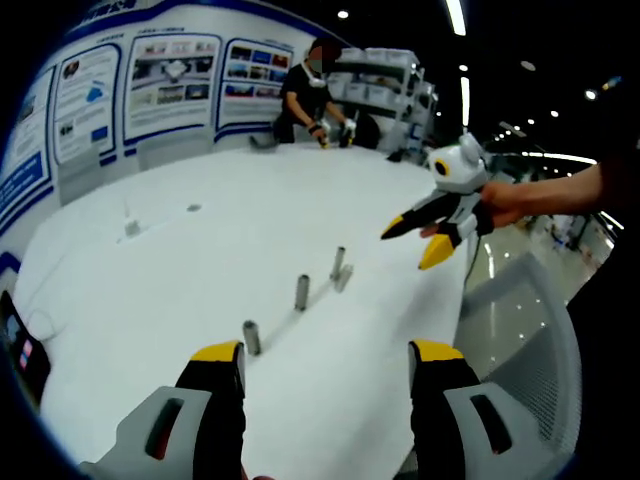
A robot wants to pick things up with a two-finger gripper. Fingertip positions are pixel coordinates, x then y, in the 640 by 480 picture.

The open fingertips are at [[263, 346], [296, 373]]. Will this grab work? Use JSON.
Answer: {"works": false, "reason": "misses"}

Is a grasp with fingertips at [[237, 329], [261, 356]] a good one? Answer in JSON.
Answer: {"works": true}

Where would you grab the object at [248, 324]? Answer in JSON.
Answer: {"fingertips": [[240, 326], [267, 353]]}

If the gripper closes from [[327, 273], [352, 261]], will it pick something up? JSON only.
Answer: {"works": true}

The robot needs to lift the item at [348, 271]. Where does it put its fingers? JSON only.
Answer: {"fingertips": [[331, 253], [354, 271]]}

